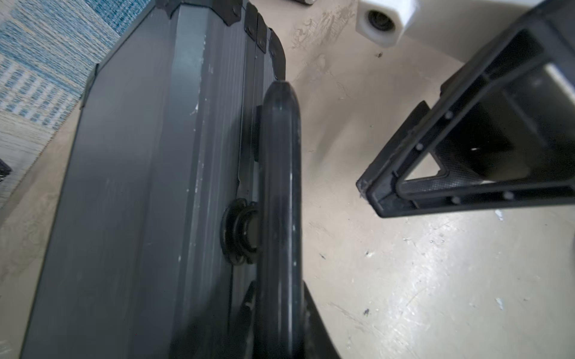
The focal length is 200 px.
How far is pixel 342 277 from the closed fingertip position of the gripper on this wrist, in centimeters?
15.6

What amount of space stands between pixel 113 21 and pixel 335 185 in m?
0.46

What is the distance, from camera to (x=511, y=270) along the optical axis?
0.650 feet

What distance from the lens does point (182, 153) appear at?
0.281 ft

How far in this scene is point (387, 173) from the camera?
3.90 inches

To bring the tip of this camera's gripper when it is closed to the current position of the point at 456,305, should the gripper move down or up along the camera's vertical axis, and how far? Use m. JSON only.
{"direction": "down", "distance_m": 0.072}

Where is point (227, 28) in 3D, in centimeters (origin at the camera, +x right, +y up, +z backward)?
(-2.9, 7.8, -11.5)

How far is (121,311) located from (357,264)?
0.692 feet

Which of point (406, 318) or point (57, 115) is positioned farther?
point (57, 115)

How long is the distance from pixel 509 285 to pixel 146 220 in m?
0.31

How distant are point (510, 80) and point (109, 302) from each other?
0.18 m

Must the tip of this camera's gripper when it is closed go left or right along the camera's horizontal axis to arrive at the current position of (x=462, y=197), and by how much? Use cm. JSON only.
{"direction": "right", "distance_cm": 8.2}

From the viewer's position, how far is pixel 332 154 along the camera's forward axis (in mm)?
251

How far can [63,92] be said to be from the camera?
0.34m

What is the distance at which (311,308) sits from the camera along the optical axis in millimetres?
74

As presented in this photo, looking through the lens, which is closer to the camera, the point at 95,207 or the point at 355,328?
the point at 95,207

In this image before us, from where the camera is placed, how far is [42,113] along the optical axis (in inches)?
12.93

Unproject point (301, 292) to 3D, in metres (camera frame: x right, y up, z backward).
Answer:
(0.007, -0.033, -0.060)

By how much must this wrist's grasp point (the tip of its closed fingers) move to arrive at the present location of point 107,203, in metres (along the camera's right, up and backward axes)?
(-0.097, 0.035, -0.019)

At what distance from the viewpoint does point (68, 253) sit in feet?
0.45

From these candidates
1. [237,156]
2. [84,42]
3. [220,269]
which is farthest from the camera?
[84,42]

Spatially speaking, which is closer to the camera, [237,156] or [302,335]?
[302,335]

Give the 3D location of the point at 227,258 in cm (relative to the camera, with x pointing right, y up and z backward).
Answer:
(-2.1, -3.3, -8.4)

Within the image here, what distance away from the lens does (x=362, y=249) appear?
8.84 inches

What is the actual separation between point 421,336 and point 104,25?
605 millimetres

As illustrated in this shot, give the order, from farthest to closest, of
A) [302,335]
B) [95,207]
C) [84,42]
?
[84,42] > [95,207] > [302,335]

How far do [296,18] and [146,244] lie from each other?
341 mm
